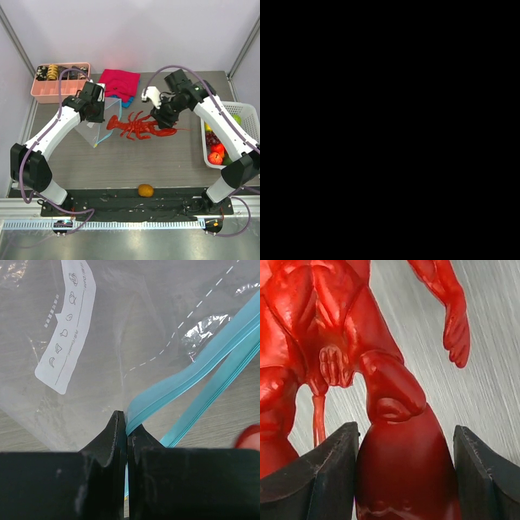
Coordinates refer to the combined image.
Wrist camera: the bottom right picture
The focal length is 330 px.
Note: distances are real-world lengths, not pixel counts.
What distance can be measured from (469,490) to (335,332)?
0.076m

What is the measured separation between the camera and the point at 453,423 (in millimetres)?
382

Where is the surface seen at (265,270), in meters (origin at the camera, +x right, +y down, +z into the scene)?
(-0.047, -0.045, 0.128)

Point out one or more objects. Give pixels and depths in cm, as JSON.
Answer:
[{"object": "lobster", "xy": [324, 309], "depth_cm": 12.8}]

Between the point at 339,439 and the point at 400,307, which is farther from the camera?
the point at 400,307

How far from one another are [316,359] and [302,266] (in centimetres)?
3.5

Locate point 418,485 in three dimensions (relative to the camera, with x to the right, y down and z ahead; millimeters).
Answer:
(11, 35, 122)

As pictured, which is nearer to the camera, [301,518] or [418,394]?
[301,518]

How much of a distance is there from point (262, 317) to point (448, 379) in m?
0.264

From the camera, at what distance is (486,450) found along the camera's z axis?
0.351ft

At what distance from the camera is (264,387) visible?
0.416ft

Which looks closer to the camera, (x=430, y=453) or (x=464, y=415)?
(x=430, y=453)

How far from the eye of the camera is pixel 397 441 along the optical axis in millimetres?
126

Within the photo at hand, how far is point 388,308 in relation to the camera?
34.5 cm

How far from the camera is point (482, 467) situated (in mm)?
93

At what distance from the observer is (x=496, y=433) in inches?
15.14

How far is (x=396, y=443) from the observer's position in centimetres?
12.5
